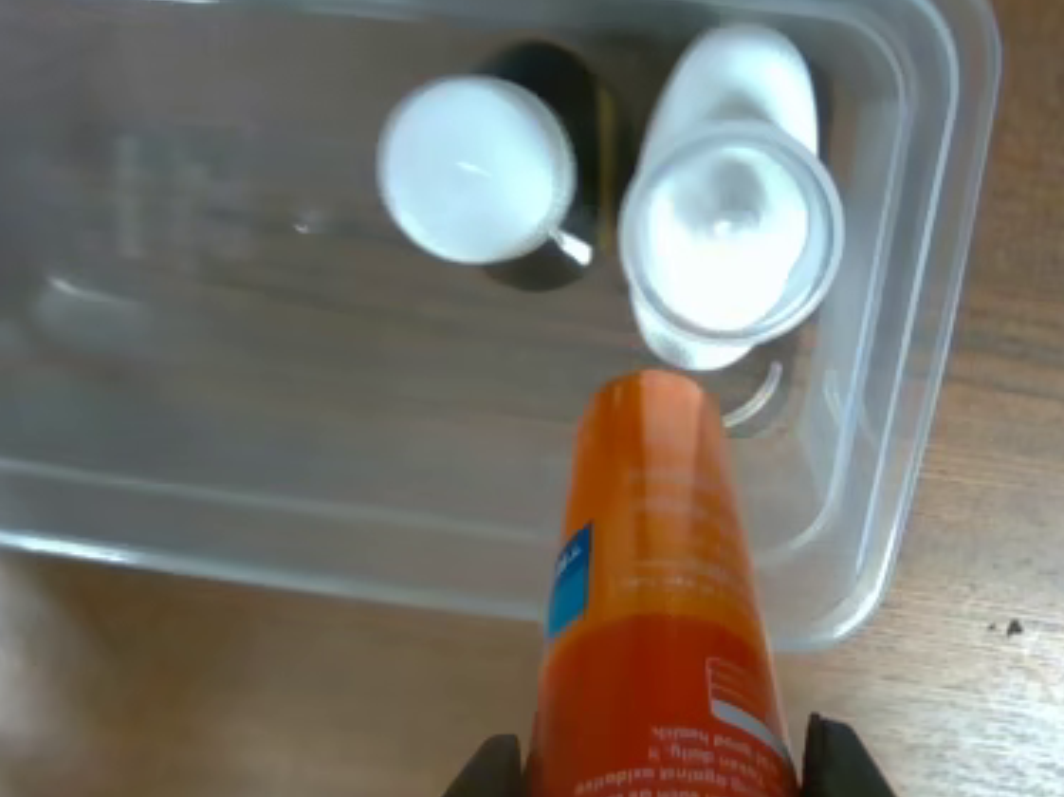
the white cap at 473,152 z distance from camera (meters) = 0.150
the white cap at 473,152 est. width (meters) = 0.032
